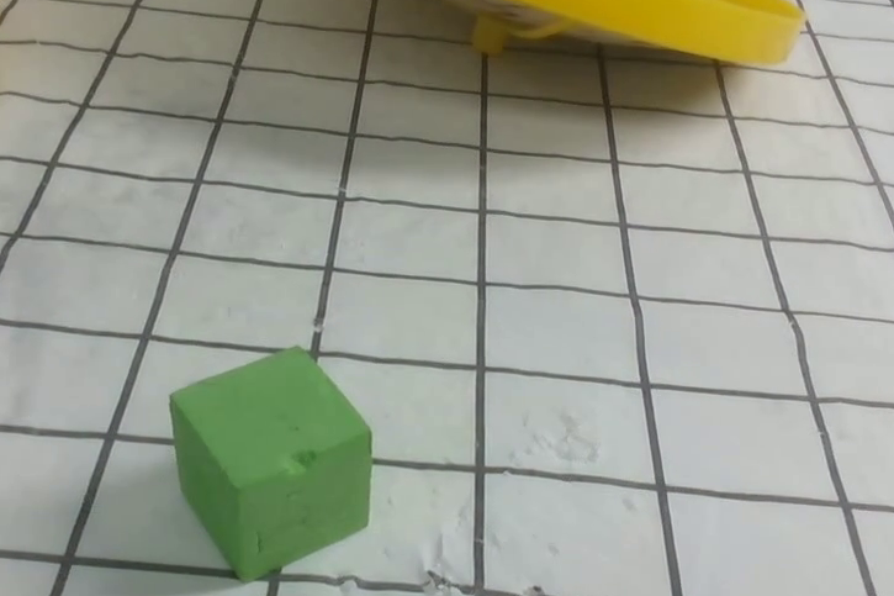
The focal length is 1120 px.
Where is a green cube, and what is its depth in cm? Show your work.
Position in the image: (271, 434)
Edges: (232, 370), (317, 548)
Size in pixels = √((317 - 232)² + (548 - 370)²) = 197 px
True size ≈ 4.6 cm
Distance from the camera = focal length · true size / size in pixels = 1120 · 4.6 / 197 = 26.2 cm
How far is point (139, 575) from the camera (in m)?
0.258
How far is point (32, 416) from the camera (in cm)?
29.2
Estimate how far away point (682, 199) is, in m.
0.386
